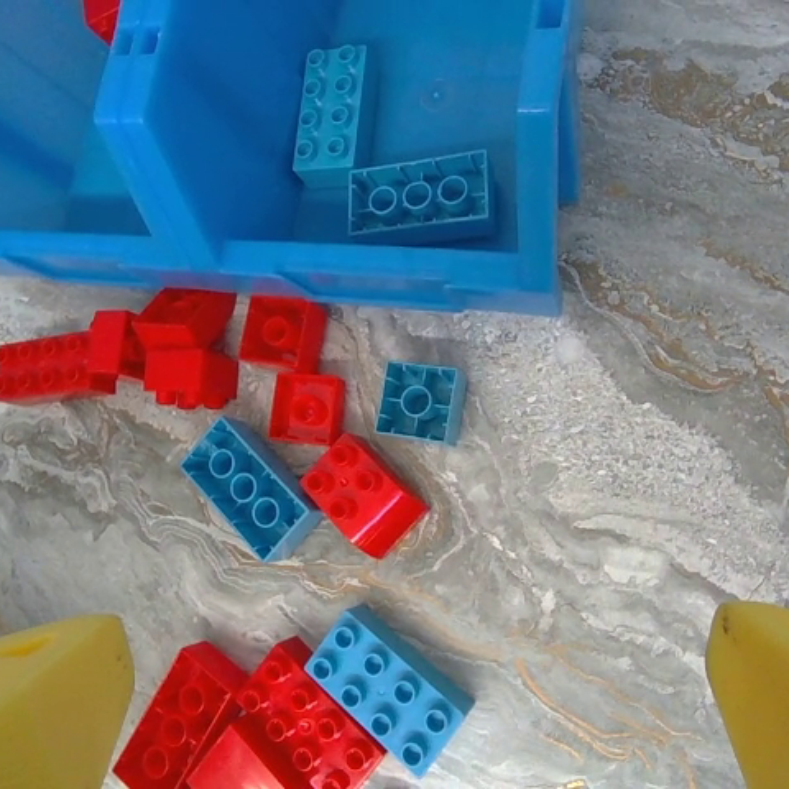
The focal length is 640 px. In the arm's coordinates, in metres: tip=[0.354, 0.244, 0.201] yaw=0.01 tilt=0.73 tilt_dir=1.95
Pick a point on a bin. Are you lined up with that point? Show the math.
Bin: at (360, 270)
Going straight down, the gripper lands at: (555, 575)
Error right in the image ≈ -0.059 m
Error up in the image ≈ 0.118 m
Image right, in the arm's axes = (cos(yaw), sin(yaw)) = (cos(0.01), sin(0.01)) = (1.000, 0.010)
Image up, in the arm's axes = (-sin(yaw), cos(yaw)) = (-0.010, 1.000)
Move = error right × image right + error up × image up = -0.059 × (1.000, 0.010) + 0.118 × (-0.010, 1.000) = (-0.060, 0.117) m
Goal = tip + move = (0.354, 0.244) + (-0.060, 0.117) = (0.294, 0.361) m
Length of the move = √((-0.060)² + 0.117²) = 0.131 m
Lined up (within 0.02 m)? 0.131 ≥ 0.02, so no
